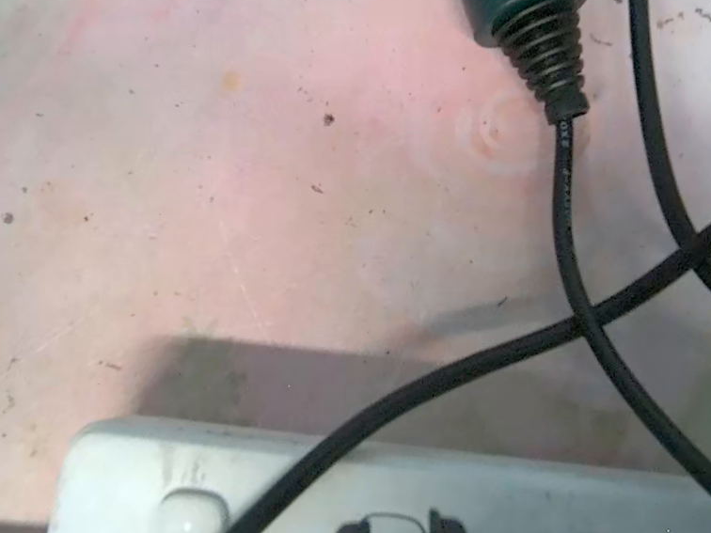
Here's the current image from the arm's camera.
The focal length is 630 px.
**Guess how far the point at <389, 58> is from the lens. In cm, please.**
18.5 centimeters

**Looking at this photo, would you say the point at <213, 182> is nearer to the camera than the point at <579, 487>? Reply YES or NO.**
NO

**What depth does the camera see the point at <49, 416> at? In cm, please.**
17.6 centimeters

